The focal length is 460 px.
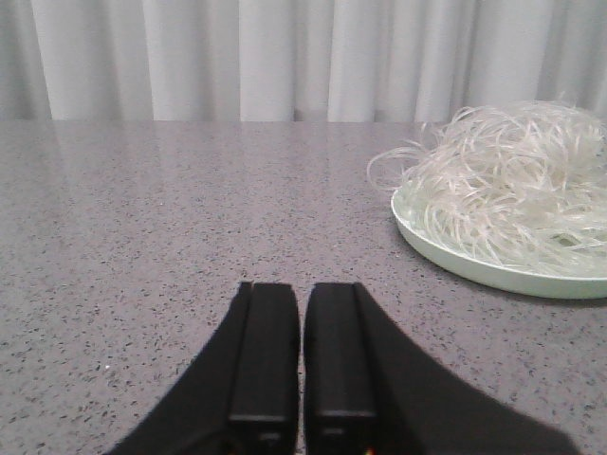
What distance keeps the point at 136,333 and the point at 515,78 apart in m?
0.639

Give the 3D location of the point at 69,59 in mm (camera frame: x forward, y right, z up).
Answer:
(684, -342, 215)

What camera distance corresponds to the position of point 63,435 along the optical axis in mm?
190

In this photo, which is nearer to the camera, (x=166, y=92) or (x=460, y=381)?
(x=460, y=381)

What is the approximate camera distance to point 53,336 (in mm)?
246

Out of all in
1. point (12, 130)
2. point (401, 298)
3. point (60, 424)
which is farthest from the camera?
point (12, 130)

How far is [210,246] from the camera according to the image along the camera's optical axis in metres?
0.336

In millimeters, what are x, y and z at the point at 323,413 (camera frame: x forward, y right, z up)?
(74, 3, -33)

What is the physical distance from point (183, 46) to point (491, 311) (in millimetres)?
580

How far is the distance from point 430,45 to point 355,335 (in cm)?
64.5

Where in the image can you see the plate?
(493, 275)

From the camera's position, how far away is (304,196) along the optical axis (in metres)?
0.425

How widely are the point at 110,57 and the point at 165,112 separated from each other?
0.116 metres

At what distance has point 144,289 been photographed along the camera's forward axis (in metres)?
0.287

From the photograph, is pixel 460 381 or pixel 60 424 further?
pixel 60 424

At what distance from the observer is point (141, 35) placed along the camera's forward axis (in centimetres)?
68.3

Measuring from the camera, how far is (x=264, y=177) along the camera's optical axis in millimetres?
472

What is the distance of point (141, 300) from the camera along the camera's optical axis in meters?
0.275
